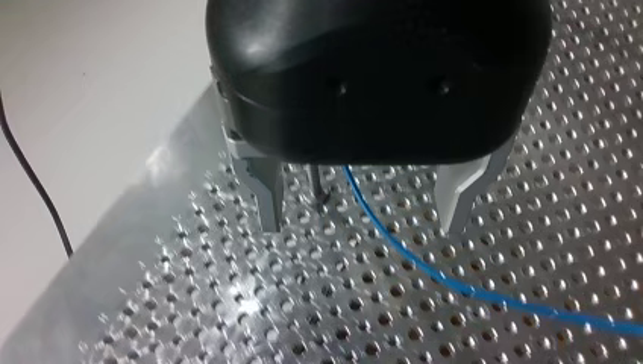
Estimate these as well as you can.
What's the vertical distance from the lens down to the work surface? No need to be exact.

It's 296 millimetres up.

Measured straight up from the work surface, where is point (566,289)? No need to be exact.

Its height is 0 millimetres.

